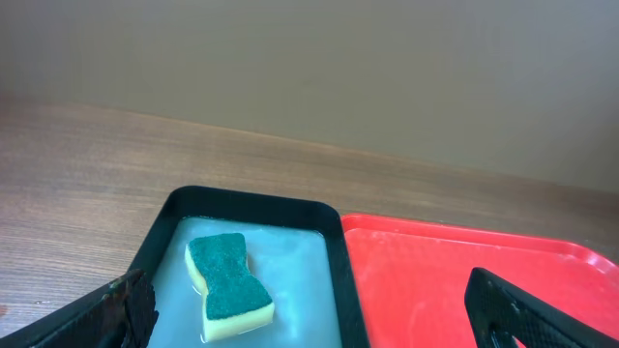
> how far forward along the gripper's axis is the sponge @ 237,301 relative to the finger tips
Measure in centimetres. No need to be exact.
about 11 cm
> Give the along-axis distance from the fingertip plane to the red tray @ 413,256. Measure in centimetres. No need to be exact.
about 23 cm
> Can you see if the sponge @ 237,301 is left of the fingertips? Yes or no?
yes
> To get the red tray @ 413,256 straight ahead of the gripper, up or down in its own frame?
down
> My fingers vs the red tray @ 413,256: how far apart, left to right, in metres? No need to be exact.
right: 0.12 m
